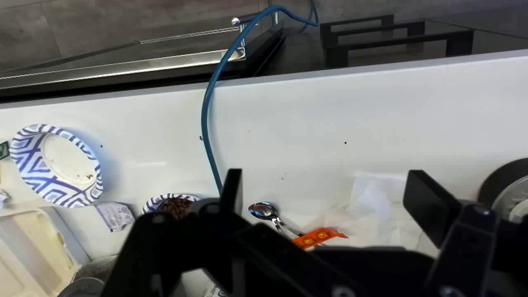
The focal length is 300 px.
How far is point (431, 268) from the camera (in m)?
0.077
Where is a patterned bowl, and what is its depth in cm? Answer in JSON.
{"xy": [57, 163], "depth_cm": 52.9}
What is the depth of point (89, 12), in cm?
129.3
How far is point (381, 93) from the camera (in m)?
0.398
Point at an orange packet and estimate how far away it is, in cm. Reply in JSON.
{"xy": [318, 236], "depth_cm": 49.7}
